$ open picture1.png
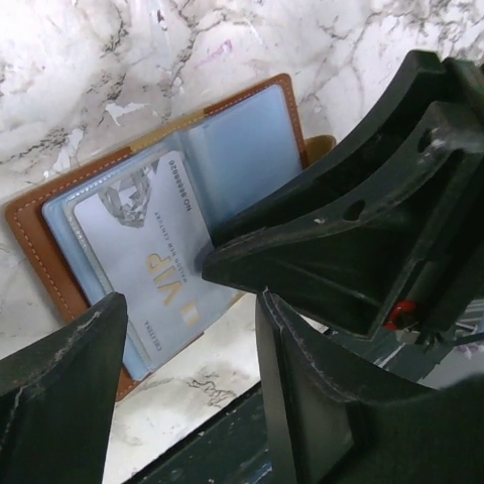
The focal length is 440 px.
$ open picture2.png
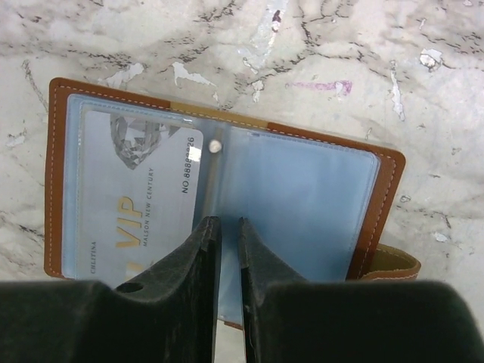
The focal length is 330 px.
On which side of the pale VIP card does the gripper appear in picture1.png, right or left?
Right

